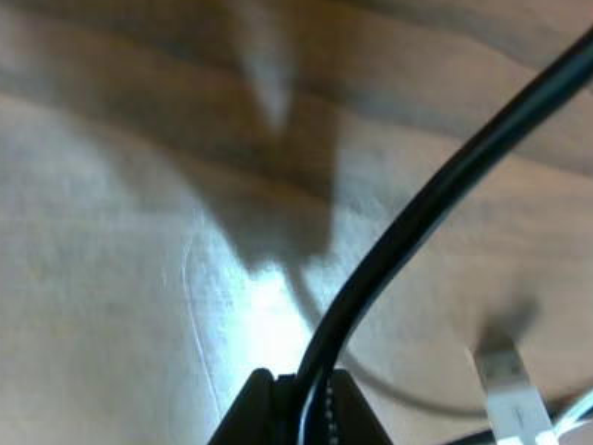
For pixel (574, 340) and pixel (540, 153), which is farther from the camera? pixel (574, 340)
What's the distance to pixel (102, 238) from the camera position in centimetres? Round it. roughly 9 centimetres
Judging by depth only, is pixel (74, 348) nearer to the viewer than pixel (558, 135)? no
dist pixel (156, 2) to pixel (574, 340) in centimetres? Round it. roughly 13 centimetres
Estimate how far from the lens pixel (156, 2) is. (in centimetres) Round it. roughly 7 centimetres
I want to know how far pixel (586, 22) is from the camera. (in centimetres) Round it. roughly 7 centimetres
